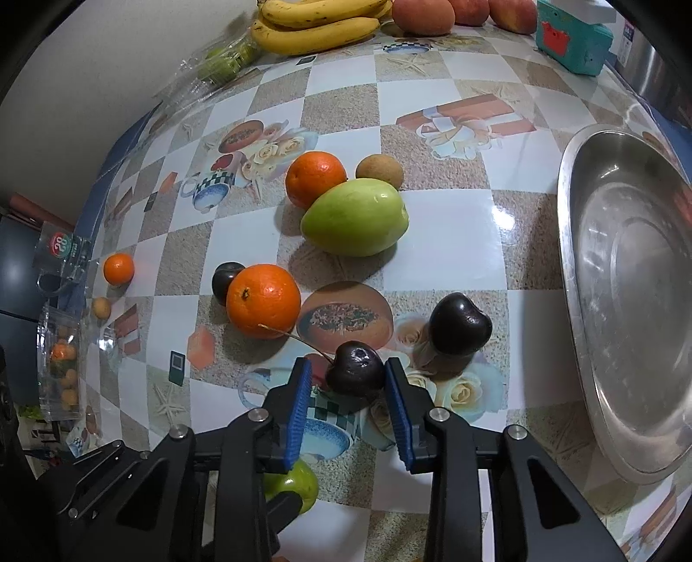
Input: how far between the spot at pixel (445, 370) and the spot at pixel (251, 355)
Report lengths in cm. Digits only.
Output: 11.1
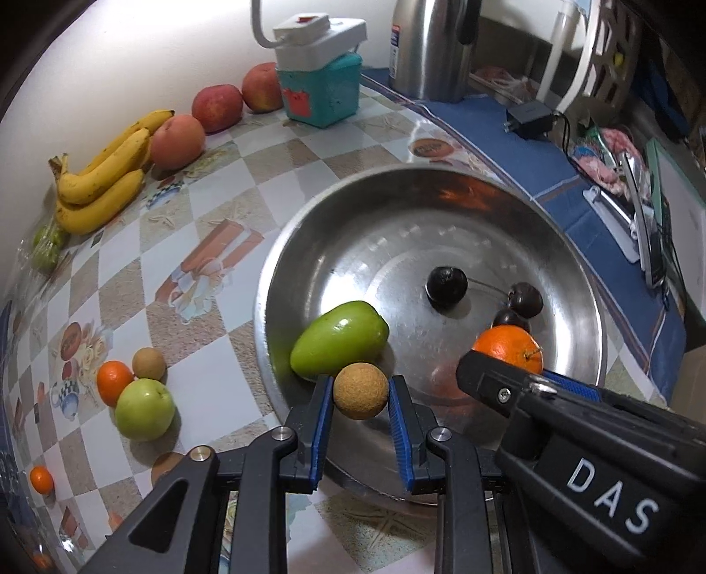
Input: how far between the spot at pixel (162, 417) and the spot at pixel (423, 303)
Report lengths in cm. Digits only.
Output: 18.8
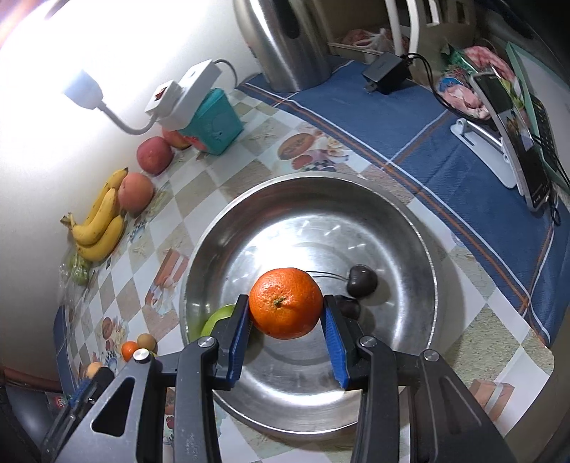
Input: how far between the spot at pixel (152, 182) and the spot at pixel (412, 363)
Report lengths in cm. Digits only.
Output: 44.0
